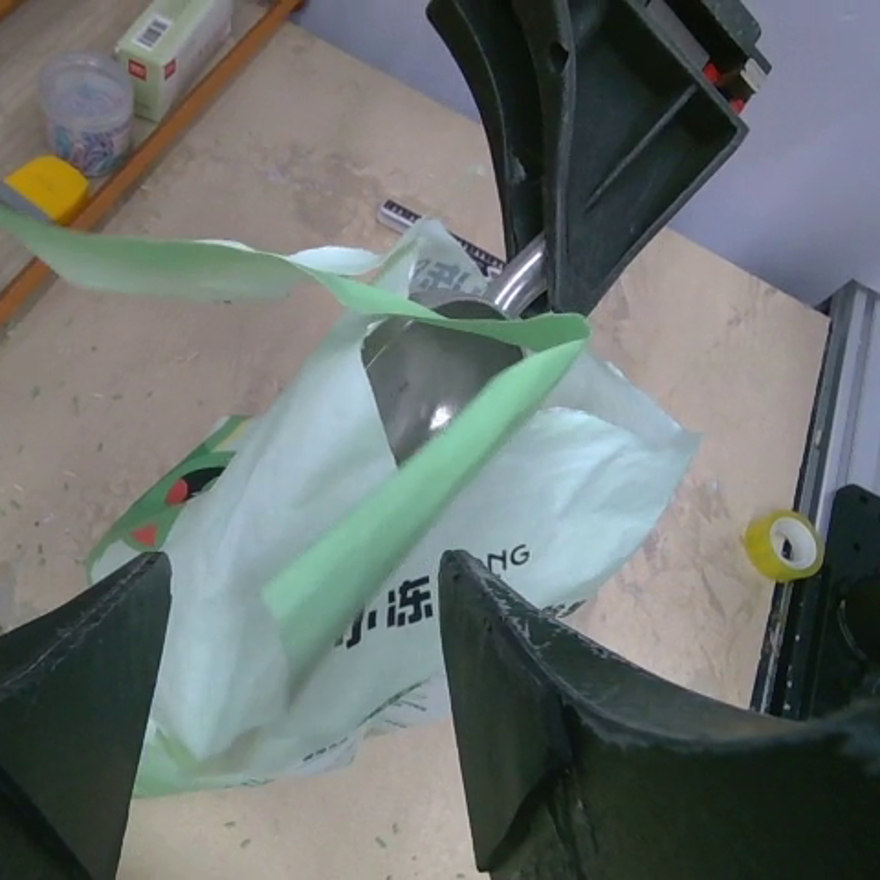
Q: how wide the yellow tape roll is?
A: approximately 2.0 inches
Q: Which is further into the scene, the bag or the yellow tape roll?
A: the yellow tape roll
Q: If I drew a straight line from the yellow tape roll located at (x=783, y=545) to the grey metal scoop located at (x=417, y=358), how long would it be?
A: approximately 17.1 inches
